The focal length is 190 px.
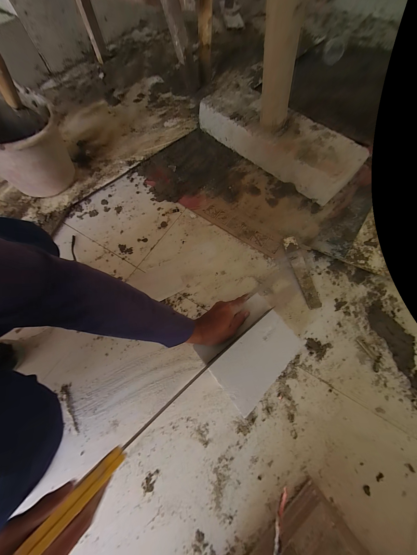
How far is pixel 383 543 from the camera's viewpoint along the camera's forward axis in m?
0.348

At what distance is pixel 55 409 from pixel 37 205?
2.298ft

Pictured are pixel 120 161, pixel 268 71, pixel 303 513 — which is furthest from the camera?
pixel 120 161

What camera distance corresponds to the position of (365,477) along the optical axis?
0.386m

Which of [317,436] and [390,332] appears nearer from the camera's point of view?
[317,436]

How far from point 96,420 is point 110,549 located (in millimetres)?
210

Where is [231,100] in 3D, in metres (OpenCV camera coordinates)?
(0.083, -0.649, 0.706)

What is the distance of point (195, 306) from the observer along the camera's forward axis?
0.530m

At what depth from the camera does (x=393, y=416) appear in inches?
16.67

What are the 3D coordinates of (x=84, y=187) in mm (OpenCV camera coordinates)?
(-435, -316, 677)

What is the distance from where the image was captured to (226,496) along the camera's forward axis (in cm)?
38.1

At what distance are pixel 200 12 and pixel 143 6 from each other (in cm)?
29.9

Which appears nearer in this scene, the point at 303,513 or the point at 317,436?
the point at 303,513

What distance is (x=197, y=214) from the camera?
639mm

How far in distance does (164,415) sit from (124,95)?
123.0 centimetres

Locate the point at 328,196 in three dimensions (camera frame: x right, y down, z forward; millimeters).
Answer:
(382, -258, 614)

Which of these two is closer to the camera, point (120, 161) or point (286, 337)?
point (286, 337)

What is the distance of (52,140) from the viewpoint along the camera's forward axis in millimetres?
529

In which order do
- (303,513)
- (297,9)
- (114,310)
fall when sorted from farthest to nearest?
1. (297,9)
2. (303,513)
3. (114,310)

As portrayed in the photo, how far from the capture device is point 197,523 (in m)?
0.367

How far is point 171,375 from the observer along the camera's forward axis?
46.6cm

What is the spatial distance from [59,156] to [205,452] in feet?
2.851

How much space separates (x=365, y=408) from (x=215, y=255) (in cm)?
51.4
